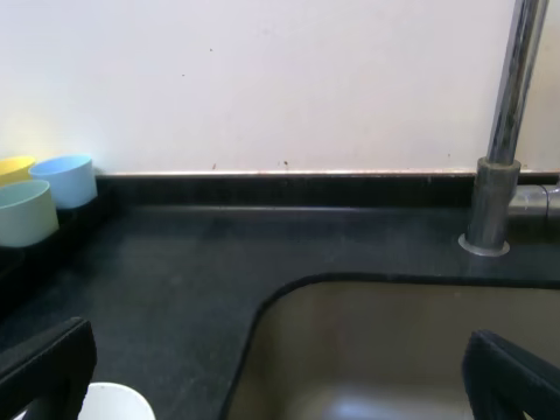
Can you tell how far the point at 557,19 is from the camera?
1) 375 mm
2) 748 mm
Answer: 1
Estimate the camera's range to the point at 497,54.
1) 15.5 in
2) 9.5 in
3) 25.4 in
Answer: 1
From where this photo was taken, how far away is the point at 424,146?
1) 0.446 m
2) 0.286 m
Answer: 1
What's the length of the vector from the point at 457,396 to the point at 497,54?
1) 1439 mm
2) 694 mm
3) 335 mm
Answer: 3
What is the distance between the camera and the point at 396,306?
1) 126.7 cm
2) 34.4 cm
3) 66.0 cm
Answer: 2
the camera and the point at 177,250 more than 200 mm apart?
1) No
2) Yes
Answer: 2
